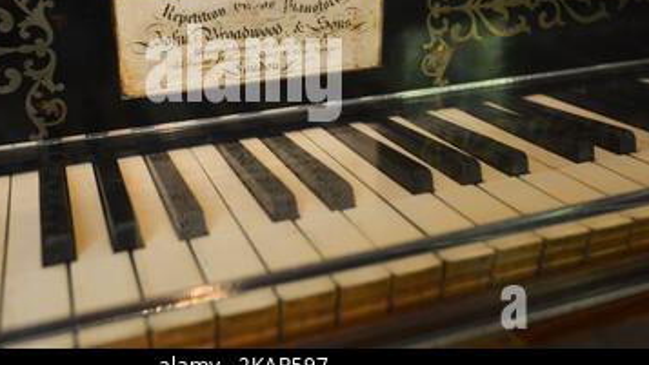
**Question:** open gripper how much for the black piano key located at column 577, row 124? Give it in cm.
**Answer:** 1.0

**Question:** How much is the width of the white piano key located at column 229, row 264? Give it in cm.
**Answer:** 2.3

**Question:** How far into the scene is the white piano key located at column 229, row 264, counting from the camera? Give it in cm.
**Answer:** 32.3

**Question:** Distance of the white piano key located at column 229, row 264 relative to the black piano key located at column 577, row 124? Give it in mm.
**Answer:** 222

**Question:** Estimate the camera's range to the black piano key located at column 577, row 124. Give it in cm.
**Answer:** 42.8

